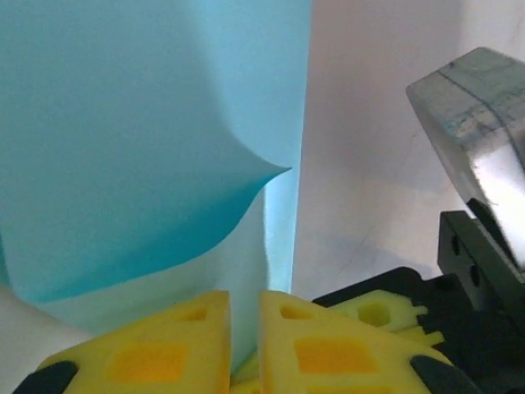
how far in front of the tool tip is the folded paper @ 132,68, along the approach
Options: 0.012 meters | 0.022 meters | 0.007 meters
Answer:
0.022 meters
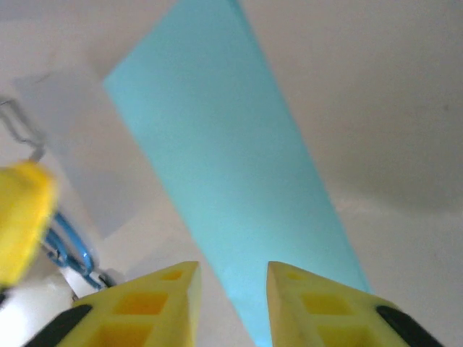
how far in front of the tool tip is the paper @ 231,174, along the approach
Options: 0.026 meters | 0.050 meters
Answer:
0.050 meters
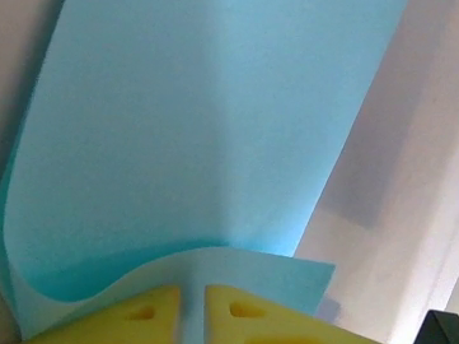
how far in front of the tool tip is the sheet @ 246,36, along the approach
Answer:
0.016 meters
